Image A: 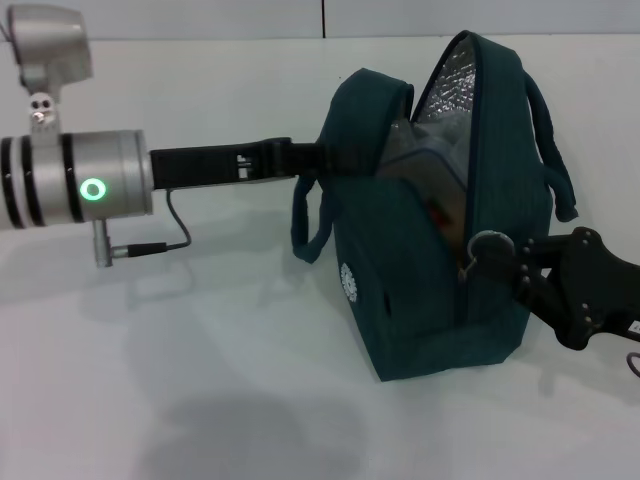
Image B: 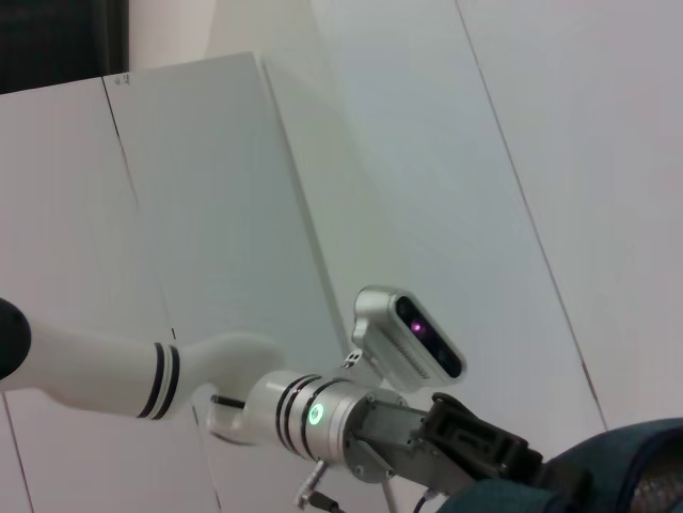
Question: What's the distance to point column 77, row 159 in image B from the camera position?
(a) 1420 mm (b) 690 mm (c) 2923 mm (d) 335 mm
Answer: (a) 1420 mm

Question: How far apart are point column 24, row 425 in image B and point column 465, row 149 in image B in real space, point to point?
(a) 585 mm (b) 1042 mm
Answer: (b) 1042 mm

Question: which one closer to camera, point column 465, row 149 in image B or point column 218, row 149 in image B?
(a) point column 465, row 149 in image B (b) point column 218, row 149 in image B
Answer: (a) point column 465, row 149 in image B

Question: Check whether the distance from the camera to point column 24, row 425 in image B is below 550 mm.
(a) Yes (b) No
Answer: (b) No

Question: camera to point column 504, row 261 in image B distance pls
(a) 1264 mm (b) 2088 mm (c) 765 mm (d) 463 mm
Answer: (c) 765 mm

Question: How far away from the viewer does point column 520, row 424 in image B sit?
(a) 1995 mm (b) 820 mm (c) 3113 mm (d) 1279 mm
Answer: (b) 820 mm

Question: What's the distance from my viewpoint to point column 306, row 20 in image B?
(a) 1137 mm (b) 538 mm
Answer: (a) 1137 mm

